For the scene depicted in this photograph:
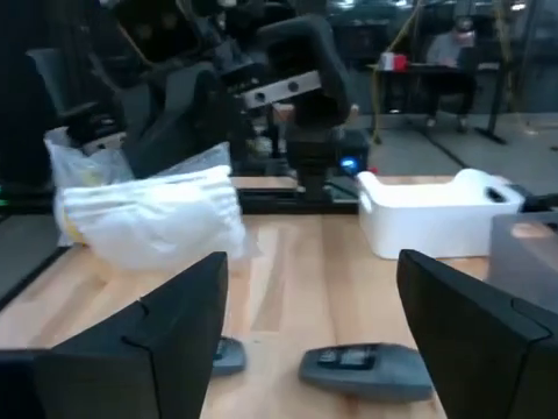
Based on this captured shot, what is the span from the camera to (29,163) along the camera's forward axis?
70.0cm

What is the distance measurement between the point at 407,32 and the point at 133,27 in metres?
4.087

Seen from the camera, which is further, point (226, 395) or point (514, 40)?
point (514, 40)

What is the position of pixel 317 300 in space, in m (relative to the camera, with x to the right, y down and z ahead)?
(0.045, 0.104, 0.433)

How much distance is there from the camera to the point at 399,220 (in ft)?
1.559

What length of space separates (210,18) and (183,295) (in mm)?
195

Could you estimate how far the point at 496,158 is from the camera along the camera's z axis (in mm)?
3365

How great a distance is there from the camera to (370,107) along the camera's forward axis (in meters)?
4.077

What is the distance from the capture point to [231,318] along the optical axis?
41.0 centimetres

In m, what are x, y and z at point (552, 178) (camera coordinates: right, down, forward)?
(2.136, -0.240, 2.883)

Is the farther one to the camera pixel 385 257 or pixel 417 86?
pixel 417 86

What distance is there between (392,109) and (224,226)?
13.958 feet

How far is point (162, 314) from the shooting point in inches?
2.70

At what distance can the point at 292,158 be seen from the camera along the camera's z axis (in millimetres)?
611

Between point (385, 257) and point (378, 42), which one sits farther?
point (378, 42)

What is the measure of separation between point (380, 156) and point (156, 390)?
361.8 centimetres

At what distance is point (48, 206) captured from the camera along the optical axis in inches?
26.24
